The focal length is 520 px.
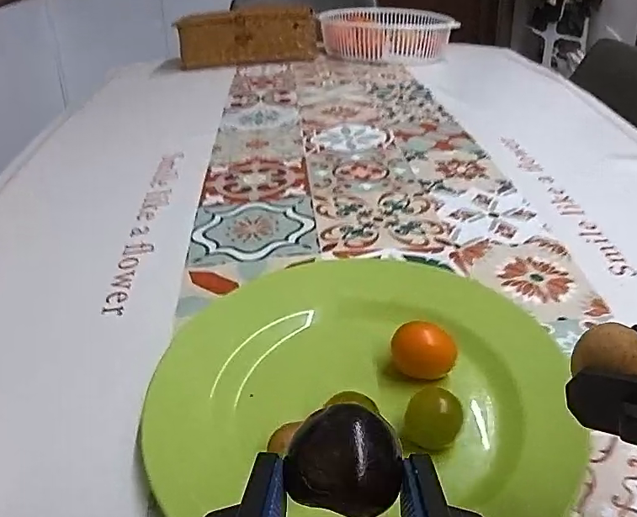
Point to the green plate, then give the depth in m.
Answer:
(214, 403), 0.247 m

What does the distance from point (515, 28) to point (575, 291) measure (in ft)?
7.012

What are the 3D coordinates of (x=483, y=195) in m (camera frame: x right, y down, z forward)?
(0.147, -0.060, 0.448)

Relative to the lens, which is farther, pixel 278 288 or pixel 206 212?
pixel 206 212

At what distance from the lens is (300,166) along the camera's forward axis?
50.6 cm

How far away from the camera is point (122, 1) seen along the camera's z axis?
1623 mm

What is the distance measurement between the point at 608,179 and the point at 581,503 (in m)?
0.402

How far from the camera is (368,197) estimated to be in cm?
44.5

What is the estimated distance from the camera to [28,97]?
144.5cm

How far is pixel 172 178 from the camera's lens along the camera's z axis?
0.498 meters

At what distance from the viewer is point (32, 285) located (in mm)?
364

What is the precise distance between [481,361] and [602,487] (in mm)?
96

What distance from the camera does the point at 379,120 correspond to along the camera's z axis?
0.615 m

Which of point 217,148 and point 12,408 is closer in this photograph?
point 12,408

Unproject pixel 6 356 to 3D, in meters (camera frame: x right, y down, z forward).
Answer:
(-0.212, 0.058, 0.299)

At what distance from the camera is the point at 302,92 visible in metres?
0.727

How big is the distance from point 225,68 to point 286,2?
0.362 meters

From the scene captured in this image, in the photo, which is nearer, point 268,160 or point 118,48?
point 268,160

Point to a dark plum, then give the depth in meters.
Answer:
(343, 464), 0.108 meters
